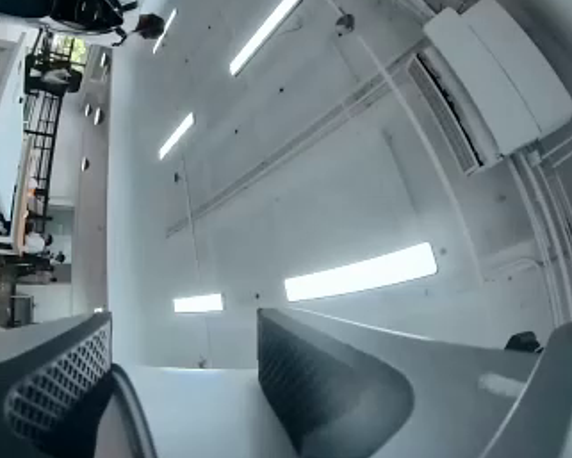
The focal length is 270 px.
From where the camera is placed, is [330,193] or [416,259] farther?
[330,193]

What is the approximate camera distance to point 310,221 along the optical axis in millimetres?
2797

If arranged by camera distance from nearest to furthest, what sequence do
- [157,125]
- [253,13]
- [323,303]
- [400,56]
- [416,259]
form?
[416,259]
[400,56]
[323,303]
[253,13]
[157,125]

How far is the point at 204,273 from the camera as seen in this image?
13.050 ft

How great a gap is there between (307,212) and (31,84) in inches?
139.61

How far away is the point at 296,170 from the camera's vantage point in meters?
2.905

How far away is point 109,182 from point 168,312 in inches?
105.43

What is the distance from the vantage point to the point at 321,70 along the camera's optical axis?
9.290 ft

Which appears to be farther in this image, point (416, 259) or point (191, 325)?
point (191, 325)

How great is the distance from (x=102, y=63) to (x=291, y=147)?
5687mm

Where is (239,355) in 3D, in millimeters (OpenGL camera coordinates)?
(-496, -1600, -3311)

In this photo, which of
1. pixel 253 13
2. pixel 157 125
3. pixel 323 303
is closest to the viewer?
pixel 323 303

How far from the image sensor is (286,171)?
9.853ft

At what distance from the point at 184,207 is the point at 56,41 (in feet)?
19.145

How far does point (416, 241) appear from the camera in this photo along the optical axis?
2151 mm

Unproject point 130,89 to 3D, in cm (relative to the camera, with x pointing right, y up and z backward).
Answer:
(-335.9, 319.5, -485.9)

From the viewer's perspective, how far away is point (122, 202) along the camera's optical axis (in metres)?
4.246

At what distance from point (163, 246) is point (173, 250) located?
1.379 ft

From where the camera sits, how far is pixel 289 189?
2.973 metres

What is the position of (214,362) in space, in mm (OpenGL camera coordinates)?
(-878, -1902, -3595)

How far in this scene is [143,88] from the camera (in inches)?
226.73

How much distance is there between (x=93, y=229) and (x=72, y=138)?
2.299 meters
